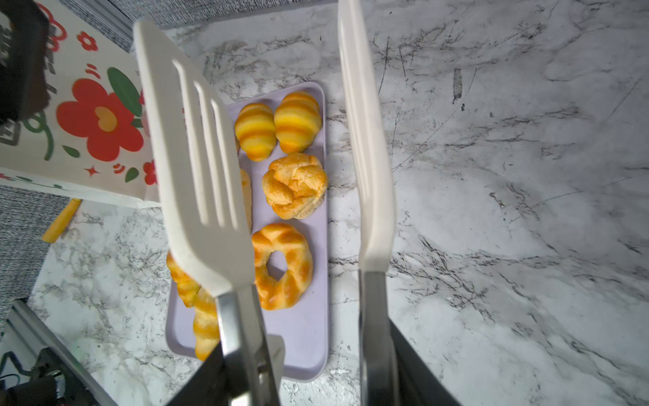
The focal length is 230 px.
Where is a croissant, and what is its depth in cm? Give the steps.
Location: (298, 120)
Endpoints: (274, 124), (321, 118)
Apparent size = √((321 - 274)² + (124 - 118)²) = 47 px
True size ≈ 6.7 cm
Depth = focal length · true size / apparent size = 230 · 6.7 / 47 = 32.8 cm
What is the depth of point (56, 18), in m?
0.288
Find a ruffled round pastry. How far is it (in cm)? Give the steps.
Location: (294, 181)
Endpoints: (266, 200), (324, 171)
Apparent size = √((324 - 266)² + (200 - 171)²) = 65 px
True size ≈ 8.3 cm
Depth = focal length · true size / apparent size = 230 · 8.3 / 65 = 29.4 cm
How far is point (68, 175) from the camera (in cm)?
29.2
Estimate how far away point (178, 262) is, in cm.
6.3
